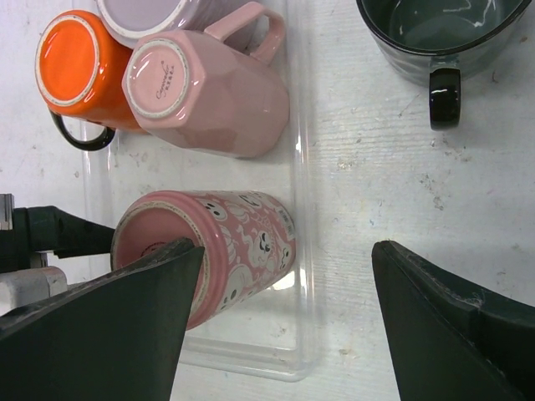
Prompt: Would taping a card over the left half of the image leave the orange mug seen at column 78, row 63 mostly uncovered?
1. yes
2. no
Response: 2

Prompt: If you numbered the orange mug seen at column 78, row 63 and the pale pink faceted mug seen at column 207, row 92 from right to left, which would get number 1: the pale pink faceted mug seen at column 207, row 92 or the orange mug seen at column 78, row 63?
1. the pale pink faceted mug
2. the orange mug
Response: 1

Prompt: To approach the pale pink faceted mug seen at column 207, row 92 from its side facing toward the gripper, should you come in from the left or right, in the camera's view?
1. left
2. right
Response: 2

